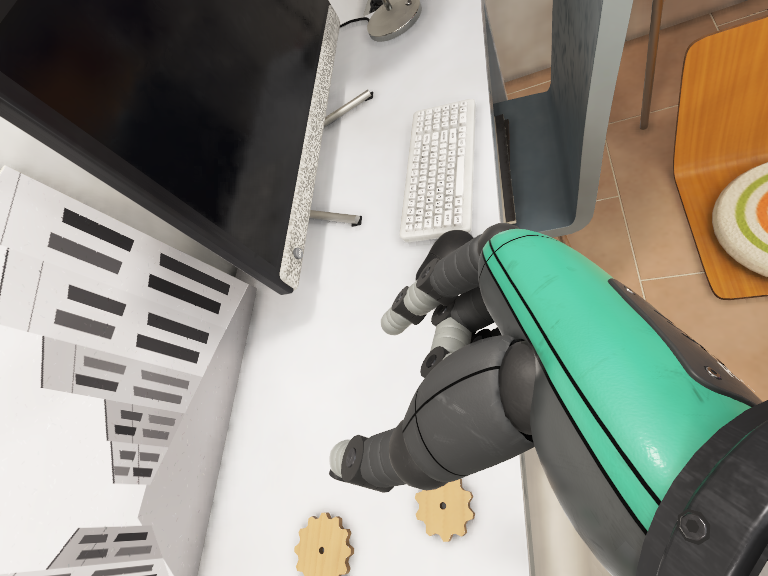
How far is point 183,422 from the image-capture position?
61.3 cm

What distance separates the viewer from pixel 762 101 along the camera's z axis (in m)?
1.080

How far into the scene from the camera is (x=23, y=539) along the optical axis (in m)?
0.444

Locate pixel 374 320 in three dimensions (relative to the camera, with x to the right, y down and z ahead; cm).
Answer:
(-1.5, 5.1, 64.0)

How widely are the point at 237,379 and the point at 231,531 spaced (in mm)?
227

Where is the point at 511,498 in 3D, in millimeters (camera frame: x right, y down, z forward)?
(143, 236, 461)

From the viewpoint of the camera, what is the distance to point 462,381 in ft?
0.327

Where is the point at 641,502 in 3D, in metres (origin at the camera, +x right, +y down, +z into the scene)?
(0.040, 0.033, 0.064)

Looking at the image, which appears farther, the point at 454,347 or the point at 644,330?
the point at 454,347

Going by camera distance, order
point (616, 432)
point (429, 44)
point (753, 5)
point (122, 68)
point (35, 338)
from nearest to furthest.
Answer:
point (616, 432) → point (122, 68) → point (35, 338) → point (429, 44) → point (753, 5)

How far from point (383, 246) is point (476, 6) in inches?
22.79

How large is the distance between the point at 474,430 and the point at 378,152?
764 millimetres

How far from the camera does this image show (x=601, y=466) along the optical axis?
0.070 meters

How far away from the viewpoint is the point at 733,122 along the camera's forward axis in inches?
44.60

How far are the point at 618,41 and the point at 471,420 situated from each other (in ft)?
2.059

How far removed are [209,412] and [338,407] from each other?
0.709ft

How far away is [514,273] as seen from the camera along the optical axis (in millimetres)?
112

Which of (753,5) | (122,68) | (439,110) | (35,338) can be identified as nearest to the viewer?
(122,68)

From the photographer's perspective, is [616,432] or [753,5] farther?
[753,5]

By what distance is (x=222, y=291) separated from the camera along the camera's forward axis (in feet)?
2.353

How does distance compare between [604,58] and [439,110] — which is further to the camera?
[439,110]

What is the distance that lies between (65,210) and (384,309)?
45.4cm

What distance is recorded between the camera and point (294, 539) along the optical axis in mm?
548
